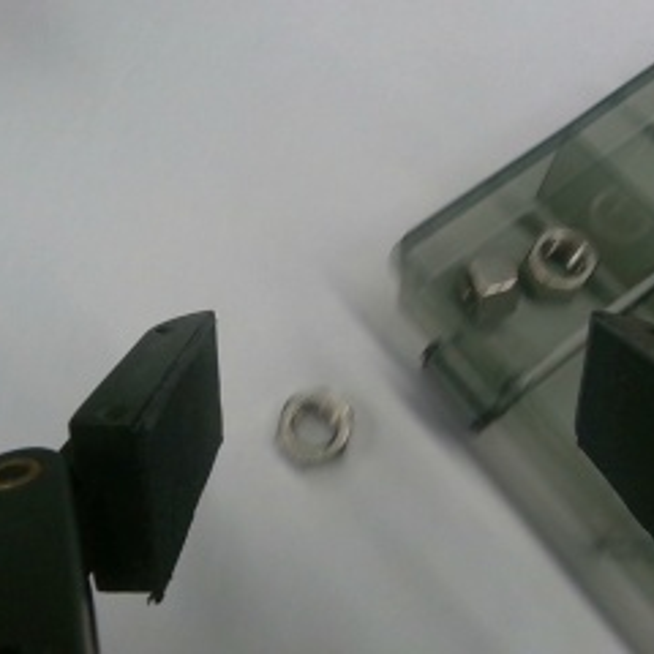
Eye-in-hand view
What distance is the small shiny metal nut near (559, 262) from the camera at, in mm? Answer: Around 191 mm.
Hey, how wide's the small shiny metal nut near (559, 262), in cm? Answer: Around 2.4 cm.
